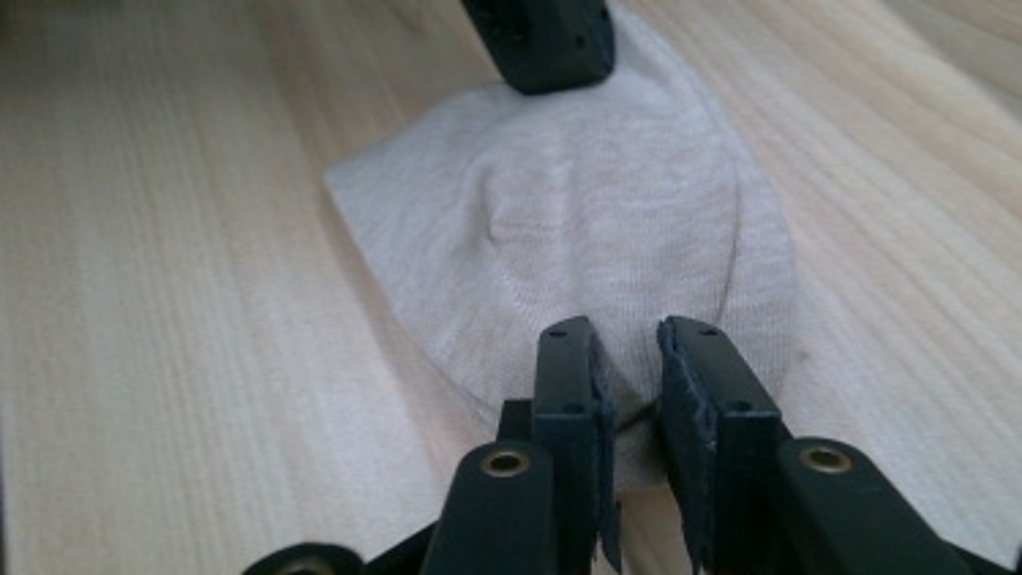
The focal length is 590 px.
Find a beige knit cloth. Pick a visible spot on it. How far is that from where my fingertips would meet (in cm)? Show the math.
Where the fingertips would meet: at (623, 372), depth: about 11.2 cm
Beige knit cloth: at (543, 211), depth: about 11.1 cm
Ahead = object depth - fingertip depth = 11.1 - 11.2 = -0.1 cm
Right of the fingertips: about -1.5 cm
Down from the fingertips: about -3.0 cm
Distance = sqrt(ahead^2 + right^2 + down^2) = sqrt((-0.1)^2 + (-1.5)^2 + (-3.0)^2) = 3.4 cm
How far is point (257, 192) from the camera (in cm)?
14.9
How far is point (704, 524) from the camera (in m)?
0.07
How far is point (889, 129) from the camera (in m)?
0.14
